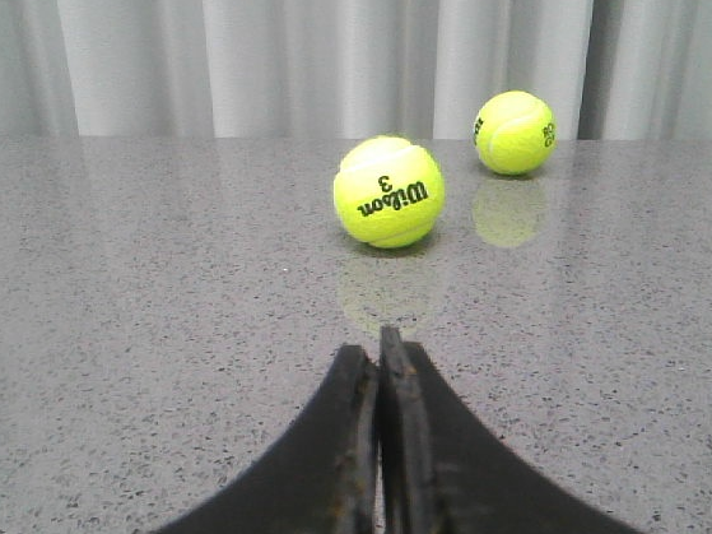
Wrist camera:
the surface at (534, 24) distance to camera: 61.9 cm
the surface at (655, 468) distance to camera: 21.5 cm
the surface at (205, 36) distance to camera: 63.6 cm
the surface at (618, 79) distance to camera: 61.7 cm
